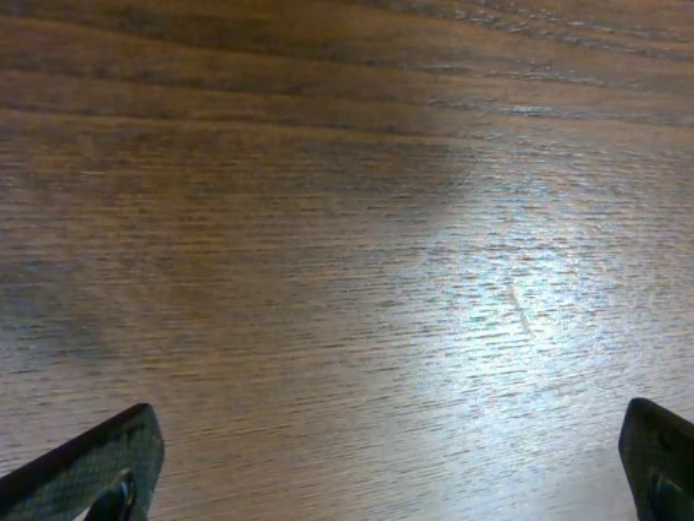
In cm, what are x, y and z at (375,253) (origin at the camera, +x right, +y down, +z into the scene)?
(0.7, -0.2, 10.9)

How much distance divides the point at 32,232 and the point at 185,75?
4.1 cm

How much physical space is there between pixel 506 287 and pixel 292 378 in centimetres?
6.1

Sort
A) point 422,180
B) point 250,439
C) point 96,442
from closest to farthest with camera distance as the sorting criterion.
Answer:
point 96,442 → point 422,180 → point 250,439

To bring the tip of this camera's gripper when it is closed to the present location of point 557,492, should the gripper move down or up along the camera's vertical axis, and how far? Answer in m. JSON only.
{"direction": "down", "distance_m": 0.059}

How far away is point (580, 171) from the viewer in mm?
108

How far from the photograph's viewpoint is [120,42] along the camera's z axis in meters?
0.080

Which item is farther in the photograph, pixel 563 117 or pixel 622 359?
pixel 622 359

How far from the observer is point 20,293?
3.86 inches

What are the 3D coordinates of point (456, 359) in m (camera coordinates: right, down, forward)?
(0.031, 0.028, 0.130)

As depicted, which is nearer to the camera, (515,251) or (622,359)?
(515,251)

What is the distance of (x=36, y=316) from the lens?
10.1 cm

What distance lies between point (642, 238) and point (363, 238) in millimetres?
80

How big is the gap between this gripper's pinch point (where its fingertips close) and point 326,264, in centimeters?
3.8

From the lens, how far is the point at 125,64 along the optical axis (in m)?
0.081

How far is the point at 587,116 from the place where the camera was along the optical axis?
0.332 ft

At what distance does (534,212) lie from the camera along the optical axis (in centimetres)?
11.1

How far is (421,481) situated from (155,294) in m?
0.107

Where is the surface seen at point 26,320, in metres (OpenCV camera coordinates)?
(-0.064, 0.012, 0.101)

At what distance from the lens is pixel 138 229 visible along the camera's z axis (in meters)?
0.096

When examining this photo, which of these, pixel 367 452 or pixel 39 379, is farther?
pixel 367 452

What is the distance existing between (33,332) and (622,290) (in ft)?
0.485

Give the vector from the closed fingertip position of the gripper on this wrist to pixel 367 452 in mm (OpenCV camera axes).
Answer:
(-2, 25, 48)

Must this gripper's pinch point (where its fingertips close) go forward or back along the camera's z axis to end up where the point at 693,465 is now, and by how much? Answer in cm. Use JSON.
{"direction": "back", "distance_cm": 2.7}

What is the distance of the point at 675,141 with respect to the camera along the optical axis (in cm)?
10.8

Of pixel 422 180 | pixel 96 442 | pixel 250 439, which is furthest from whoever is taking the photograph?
pixel 250 439

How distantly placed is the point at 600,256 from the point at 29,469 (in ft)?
0.425
